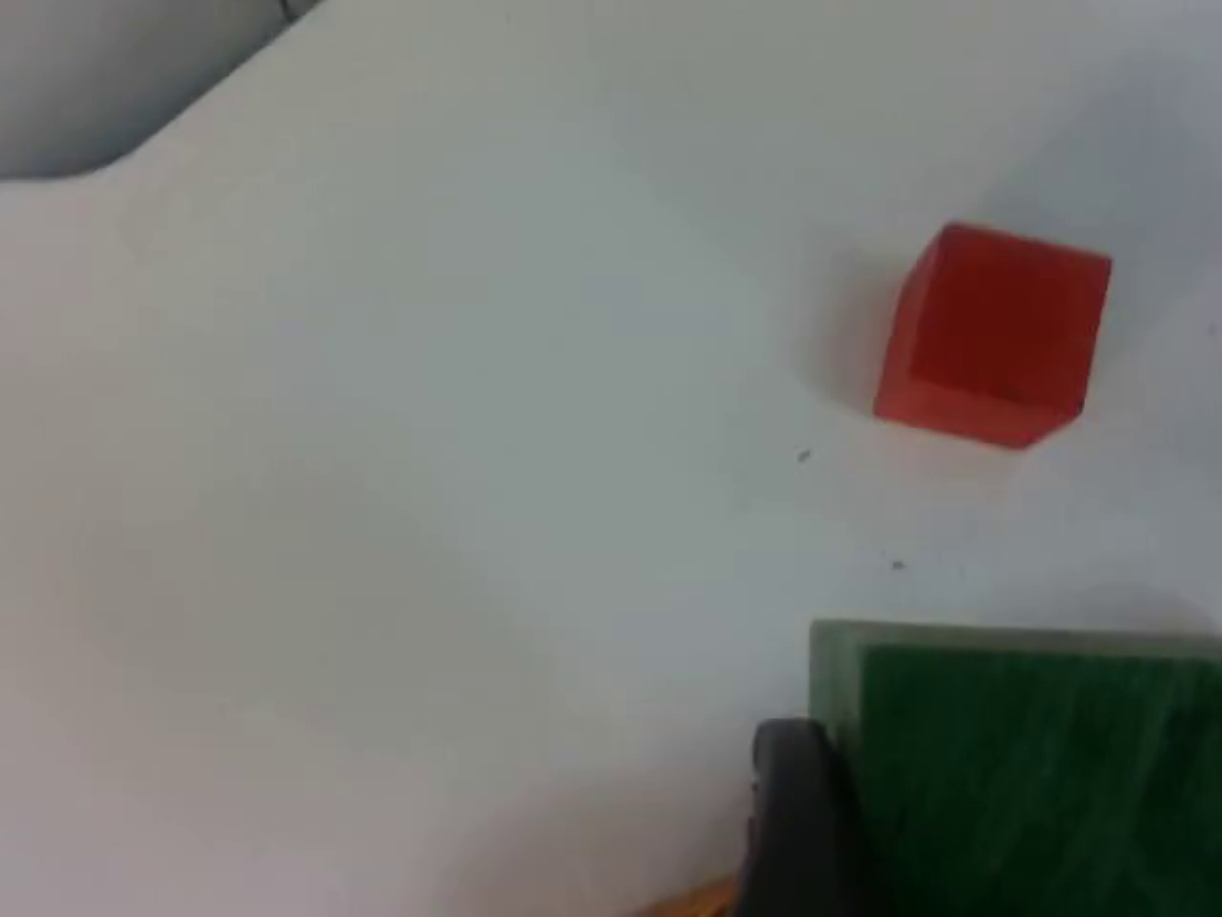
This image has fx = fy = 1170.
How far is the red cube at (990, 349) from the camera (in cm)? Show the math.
True span ≈ 6.3 cm
Edge pixels: (970, 438), (1016, 235)
Apparent span = sqrt((1016 - 970)^2 + (438 - 235)^2) = 208 px
Distance = focal length * true span / apparent span = 1170 * 6.3 / 208 = 35.4 cm
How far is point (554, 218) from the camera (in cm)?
38.8
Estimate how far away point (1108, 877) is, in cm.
9.6
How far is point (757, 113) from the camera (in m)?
0.39
